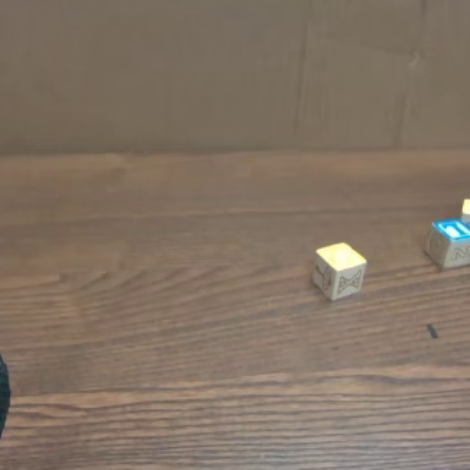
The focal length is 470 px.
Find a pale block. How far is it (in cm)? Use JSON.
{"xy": [339, 261], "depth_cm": 36.8}
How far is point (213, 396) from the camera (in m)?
0.29
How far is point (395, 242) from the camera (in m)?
0.45
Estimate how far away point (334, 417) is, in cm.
28.1
